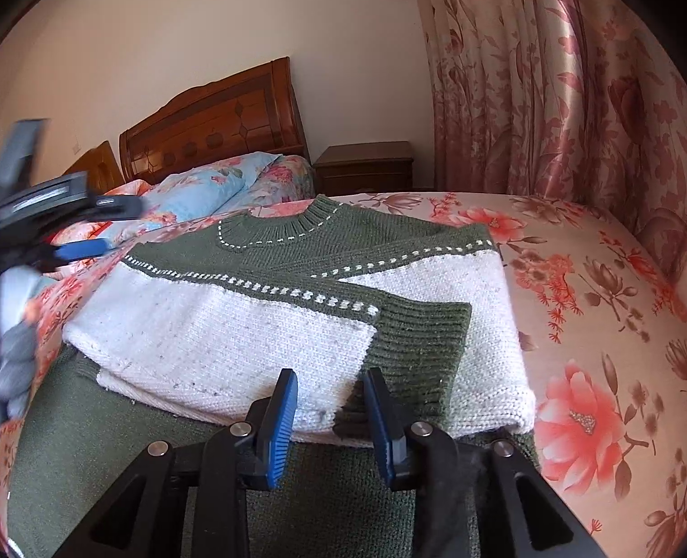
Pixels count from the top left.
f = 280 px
**Need the camera-distance difference: the spot at (x=128, y=165) minus the spot at (x=156, y=202).**
70.0 centimetres.

**Need the camera-distance difference: the spot at (x=387, y=149) minus the spot at (x=416, y=261).**
110.4 centimetres.

**Need the camera-distance difference: the spot at (x=248, y=157) minus the spot at (x=206, y=433).**
109.9 centimetres.

**Work out how far the spot at (x=116, y=188) is from the camera's viewpoint.**
103.4 centimetres.

**Calculate the distance from the spot at (x=387, y=149) to the spot at (x=248, y=157).**
69.1 centimetres.

**Distance of the spot at (x=156, y=202) relative to the spot at (x=206, y=433)?**
101.6 centimetres.

